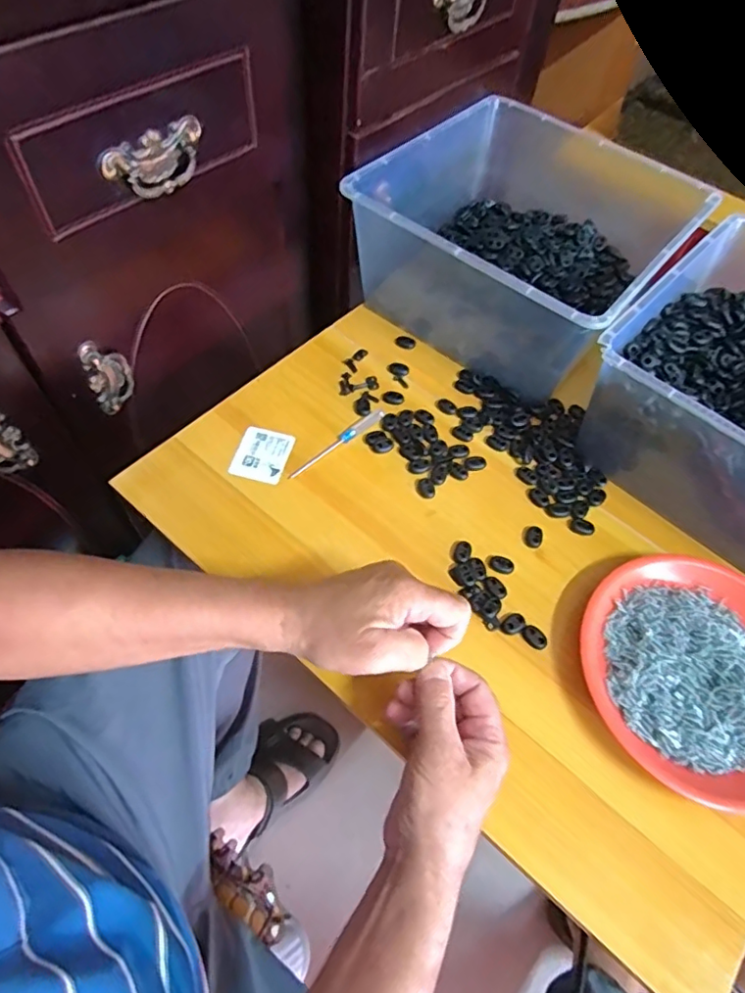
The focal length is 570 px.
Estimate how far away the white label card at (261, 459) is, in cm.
55.3
